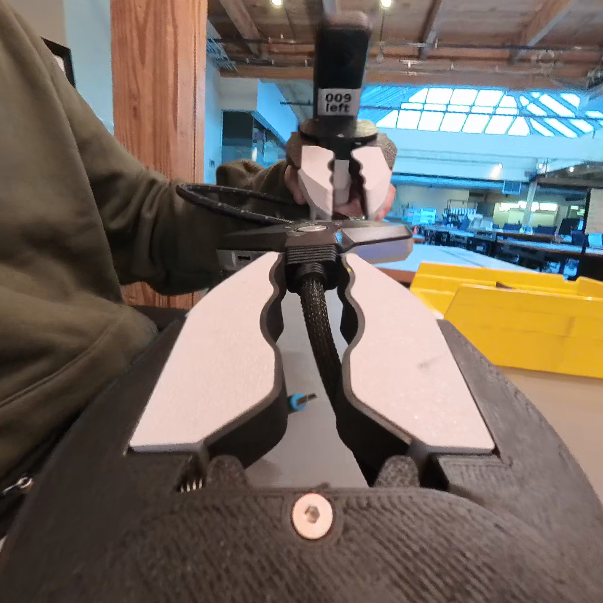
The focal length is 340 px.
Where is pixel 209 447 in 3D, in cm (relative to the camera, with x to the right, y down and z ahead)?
(-1.7, 2.7, 6.6)

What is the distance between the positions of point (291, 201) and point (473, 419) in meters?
0.276

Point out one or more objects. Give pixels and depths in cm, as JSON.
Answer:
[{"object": "yellow bin", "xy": [556, 334], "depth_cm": 40.7}]

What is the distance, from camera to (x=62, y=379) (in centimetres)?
25.3

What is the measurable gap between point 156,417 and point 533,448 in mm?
72

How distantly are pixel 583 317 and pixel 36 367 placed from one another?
1.763 ft

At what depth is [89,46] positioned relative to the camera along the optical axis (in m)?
2.877

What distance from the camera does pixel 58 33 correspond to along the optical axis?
2523 millimetres

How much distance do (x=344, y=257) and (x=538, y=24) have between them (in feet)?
18.337

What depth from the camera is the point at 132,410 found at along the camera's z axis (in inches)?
2.84

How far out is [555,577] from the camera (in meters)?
0.046

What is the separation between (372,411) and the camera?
71 millimetres

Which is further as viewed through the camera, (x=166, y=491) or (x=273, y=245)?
(x=273, y=245)

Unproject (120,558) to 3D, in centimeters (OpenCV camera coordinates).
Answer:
(-2.4, 3.4, 4.9)

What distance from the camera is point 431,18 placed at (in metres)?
3.827

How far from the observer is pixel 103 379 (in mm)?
301

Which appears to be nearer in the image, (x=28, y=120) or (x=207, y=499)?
(x=207, y=499)

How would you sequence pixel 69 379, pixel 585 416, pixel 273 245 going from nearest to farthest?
pixel 273 245, pixel 69 379, pixel 585 416
